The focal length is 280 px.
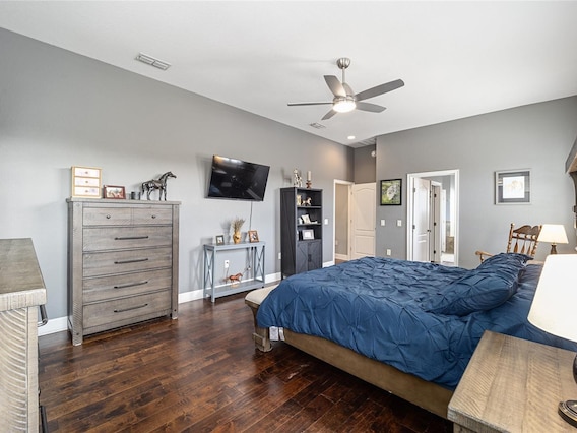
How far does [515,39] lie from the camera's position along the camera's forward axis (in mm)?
2718

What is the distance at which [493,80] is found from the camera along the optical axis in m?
3.55

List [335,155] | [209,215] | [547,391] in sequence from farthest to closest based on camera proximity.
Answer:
[335,155] → [209,215] → [547,391]

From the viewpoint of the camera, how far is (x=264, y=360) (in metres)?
2.42

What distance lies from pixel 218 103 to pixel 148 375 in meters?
3.62

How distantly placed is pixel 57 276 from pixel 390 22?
4.07 m

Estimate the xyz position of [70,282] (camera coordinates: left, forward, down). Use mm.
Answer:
(2173, 2783, 653)

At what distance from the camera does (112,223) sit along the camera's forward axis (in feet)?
9.36

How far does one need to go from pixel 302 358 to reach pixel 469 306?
1419 mm

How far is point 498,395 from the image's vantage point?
91cm

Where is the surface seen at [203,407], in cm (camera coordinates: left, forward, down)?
(56, 185, 125)

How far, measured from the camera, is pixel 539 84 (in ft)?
12.0

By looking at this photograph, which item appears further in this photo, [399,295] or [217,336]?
[217,336]

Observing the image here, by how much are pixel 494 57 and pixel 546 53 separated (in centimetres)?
49

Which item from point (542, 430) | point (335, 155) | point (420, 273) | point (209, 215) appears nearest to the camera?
point (542, 430)

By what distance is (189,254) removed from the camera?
3964mm

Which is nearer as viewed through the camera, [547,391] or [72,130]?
[547,391]

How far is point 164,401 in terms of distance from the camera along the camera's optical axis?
189 centimetres

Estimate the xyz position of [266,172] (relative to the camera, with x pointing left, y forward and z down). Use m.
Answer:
(0.37, 4.80, -0.75)

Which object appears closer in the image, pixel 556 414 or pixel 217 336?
pixel 556 414

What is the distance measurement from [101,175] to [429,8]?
356cm

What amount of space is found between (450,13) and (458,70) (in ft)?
3.63

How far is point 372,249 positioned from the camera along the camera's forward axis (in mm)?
6883
